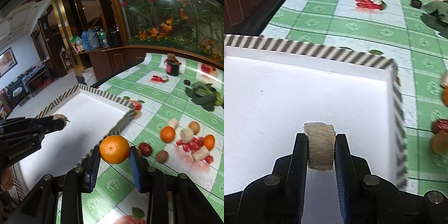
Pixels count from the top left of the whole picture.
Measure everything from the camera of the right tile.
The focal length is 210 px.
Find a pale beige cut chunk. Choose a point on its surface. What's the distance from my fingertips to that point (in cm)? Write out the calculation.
Where the fingertips would meet: pixel (319, 145), depth ≈ 13.1 cm
Pale beige cut chunk: pixel (320, 149), depth ≈ 11.7 cm
Forward = object depth - fingertip depth = 11.7 - 13.1 = -1.4 cm
Right of the fingertips ≈ 0.0 cm
Down from the fingertips ≈ -0.2 cm
Straight-line distance = sqrt(forward^2 + right^2 + down^2) = sqrt((-1.4)^2 + 0.0^2 + (-0.2)^2) = 1.4 cm
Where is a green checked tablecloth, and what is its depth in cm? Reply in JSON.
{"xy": [356, 28], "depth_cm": 33.4}
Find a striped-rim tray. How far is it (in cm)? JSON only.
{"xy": [308, 52], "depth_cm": 24.9}
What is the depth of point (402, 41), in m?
0.317
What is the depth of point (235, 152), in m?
0.187
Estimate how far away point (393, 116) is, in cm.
20.5
